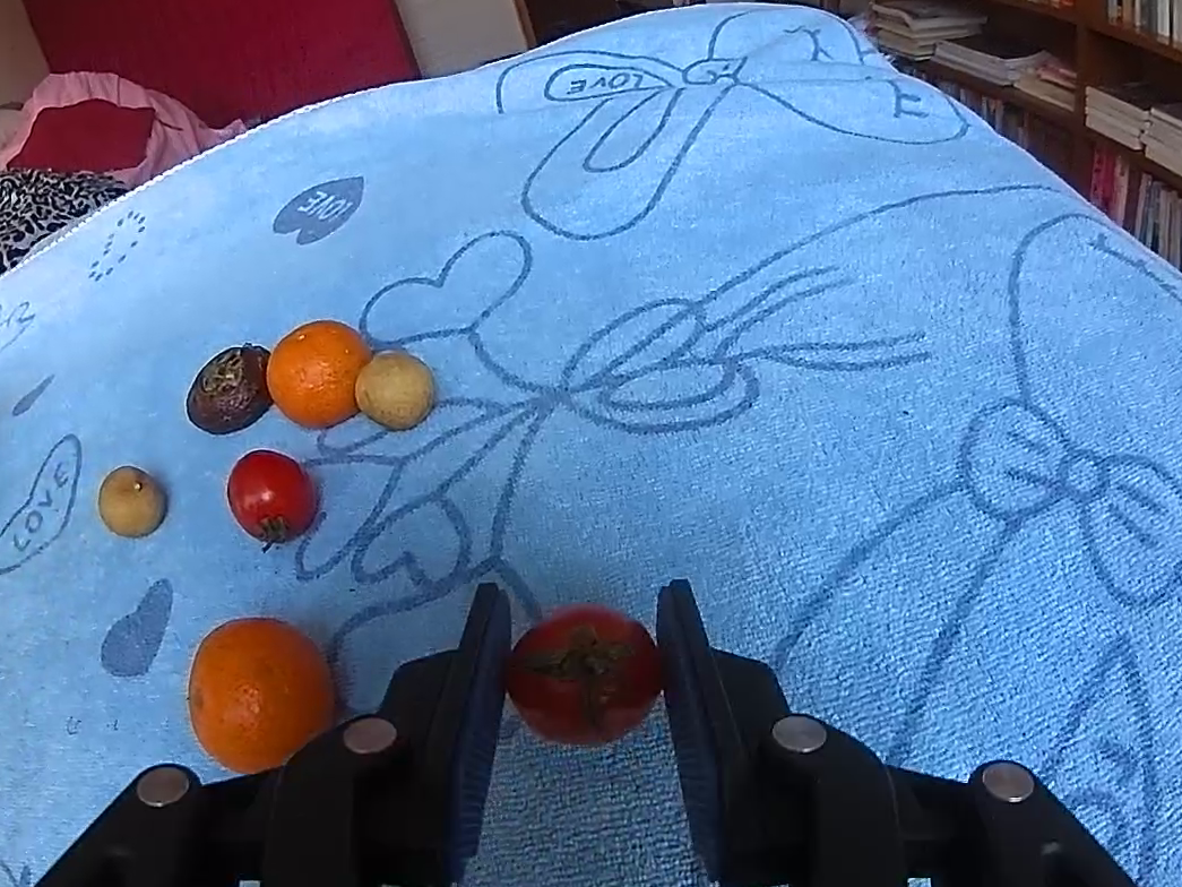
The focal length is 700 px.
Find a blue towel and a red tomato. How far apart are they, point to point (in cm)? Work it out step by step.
Blue towel: pixel (755, 325), depth ~ 22.2 cm
Red tomato: pixel (585, 677), depth ~ 10.7 cm
Difference in the image plane ~ 9.2 cm
Depth difference = 22.2 - 10.7 = 11.5 cm
Straight-line distance = sqrt(difference in the image plane**2 + depth difference**2) = sqrt(9.2**2 + 11.5**2) = 14.7 cm
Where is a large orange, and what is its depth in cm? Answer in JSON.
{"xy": [258, 687], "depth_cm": 13.3}
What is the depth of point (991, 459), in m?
0.161
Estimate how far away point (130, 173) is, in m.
1.418
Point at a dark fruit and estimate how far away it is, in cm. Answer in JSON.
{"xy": [226, 396], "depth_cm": 24.5}
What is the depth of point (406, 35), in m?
3.042
